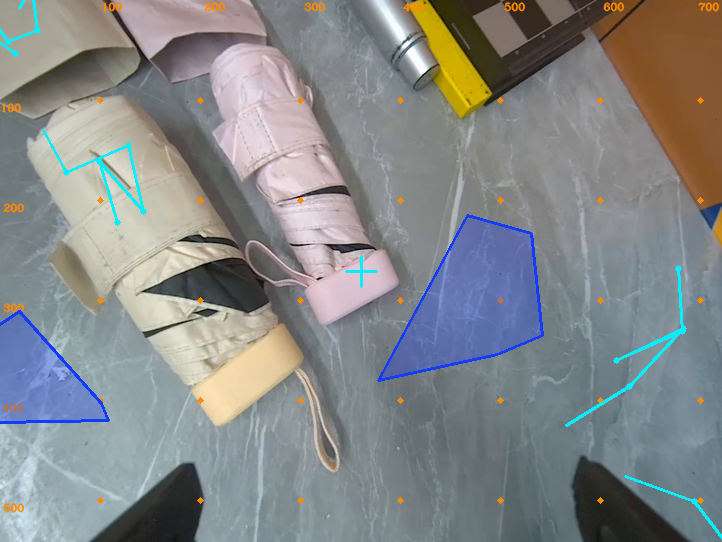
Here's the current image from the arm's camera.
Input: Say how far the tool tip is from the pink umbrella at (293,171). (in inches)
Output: 6.5 inches
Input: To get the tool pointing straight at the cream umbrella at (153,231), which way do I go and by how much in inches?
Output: Left by 4.4 inches and up by 0.9 inches
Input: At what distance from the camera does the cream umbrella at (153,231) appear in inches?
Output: 7.0 inches
